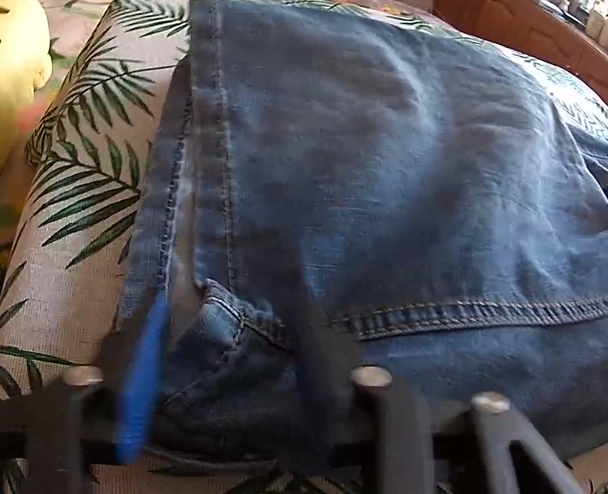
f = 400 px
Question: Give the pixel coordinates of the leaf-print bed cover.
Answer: (80, 128)

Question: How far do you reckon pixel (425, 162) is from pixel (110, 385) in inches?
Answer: Approximately 5.0 in.

